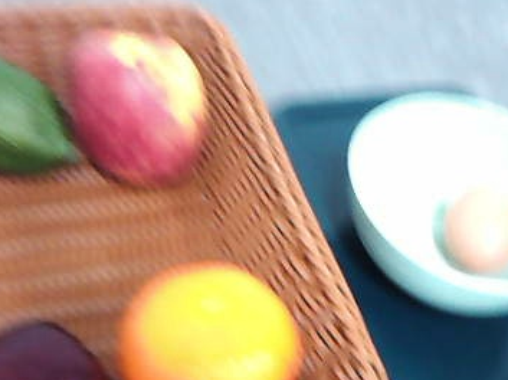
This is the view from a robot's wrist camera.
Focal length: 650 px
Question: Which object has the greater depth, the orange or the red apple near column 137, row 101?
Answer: My answer is the red apple.

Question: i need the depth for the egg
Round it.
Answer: The depth is 39 centimeters.

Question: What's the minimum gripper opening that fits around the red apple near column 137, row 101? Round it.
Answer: Close to 7 centimeters.

